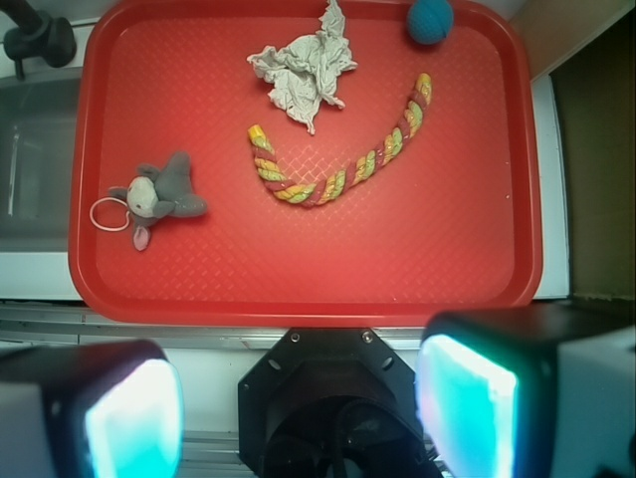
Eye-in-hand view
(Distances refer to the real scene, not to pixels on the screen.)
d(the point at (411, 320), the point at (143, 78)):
31.5 cm
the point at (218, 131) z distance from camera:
28.0 cm
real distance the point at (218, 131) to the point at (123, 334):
19.0 cm
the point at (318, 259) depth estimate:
27.9 cm
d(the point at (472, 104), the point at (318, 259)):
19.9 cm
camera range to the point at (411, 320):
27.4 cm
